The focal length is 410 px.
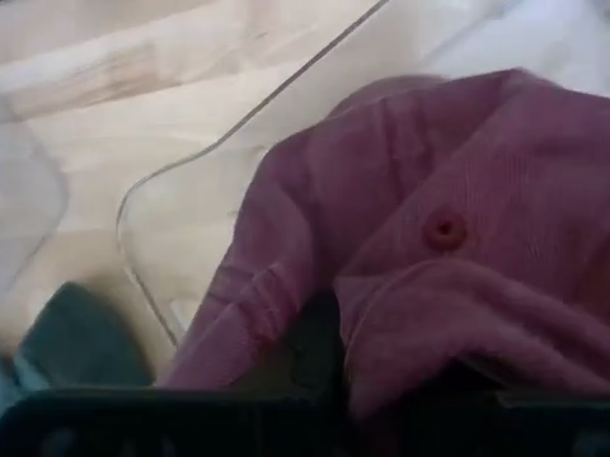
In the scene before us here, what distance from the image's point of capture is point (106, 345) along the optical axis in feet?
0.980

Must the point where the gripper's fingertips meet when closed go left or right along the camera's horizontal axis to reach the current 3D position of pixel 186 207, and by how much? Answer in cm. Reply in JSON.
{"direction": "left", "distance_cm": 9.7}

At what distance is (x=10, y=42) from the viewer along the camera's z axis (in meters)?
0.341

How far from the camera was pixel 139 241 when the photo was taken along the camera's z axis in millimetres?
319

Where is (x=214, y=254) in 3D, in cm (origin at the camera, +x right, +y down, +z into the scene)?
(-6.6, 1.9, 29.8)

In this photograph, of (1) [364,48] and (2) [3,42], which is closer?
(1) [364,48]

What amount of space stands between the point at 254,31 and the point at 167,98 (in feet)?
0.263

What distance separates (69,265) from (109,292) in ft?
0.155

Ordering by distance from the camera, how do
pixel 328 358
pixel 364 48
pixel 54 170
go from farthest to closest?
1. pixel 54 170
2. pixel 364 48
3. pixel 328 358

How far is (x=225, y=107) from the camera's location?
283mm

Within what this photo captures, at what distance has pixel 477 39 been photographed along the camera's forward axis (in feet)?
0.753

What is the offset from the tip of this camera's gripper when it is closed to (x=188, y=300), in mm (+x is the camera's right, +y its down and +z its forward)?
(-97, 34, 200)

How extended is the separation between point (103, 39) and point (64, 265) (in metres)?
0.187

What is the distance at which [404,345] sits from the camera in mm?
70

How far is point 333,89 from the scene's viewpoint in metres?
0.258

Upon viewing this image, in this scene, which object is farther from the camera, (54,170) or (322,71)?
(54,170)

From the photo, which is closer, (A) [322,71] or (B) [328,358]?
(B) [328,358]

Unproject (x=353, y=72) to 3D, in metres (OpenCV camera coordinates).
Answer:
(0.030, -0.095, 0.253)

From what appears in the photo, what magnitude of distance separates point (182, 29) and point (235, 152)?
3.77 inches

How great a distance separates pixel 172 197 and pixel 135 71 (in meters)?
0.097

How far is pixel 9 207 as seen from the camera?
1.189 feet

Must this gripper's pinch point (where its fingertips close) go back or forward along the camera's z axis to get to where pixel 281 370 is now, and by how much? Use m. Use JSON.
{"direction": "back", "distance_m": 0.047}

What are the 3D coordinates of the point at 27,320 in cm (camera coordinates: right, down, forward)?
(-25.5, 8.5, 37.1)

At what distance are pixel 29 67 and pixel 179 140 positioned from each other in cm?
15.9

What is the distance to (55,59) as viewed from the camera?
32.8cm

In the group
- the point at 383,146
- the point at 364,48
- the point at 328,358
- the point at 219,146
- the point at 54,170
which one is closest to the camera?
the point at 328,358

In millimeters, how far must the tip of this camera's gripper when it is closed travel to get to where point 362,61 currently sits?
188
